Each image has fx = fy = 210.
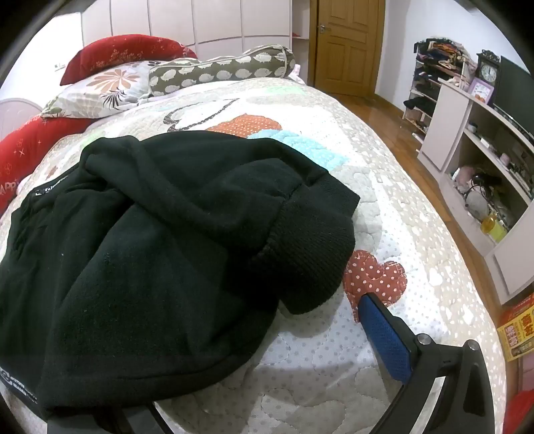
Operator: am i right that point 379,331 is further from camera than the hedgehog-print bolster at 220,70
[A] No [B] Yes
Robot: A
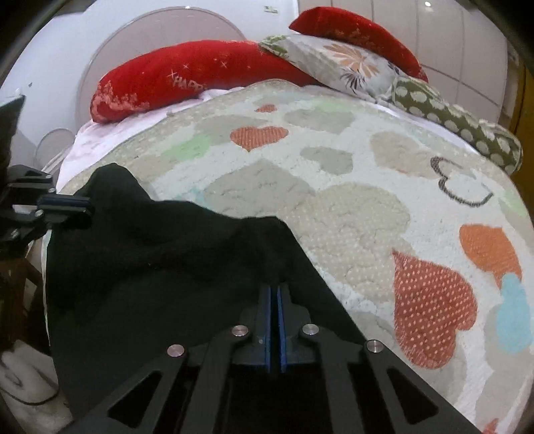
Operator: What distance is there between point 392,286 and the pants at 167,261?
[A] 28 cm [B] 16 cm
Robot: B
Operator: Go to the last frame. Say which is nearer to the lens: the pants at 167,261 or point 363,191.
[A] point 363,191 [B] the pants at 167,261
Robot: B
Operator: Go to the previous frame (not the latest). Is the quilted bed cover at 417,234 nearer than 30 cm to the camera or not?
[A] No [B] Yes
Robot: B
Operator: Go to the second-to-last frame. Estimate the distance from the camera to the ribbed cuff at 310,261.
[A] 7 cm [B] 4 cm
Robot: A
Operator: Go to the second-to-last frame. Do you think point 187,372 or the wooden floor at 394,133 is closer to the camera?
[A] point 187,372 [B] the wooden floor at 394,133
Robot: A
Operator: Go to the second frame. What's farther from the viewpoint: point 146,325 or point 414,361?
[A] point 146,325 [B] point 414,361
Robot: A
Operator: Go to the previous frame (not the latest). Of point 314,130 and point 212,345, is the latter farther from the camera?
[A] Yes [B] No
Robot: B
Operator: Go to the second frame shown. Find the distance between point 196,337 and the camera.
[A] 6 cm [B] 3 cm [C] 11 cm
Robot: C
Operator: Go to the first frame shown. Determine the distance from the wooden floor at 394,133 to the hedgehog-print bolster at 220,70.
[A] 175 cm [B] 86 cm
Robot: A
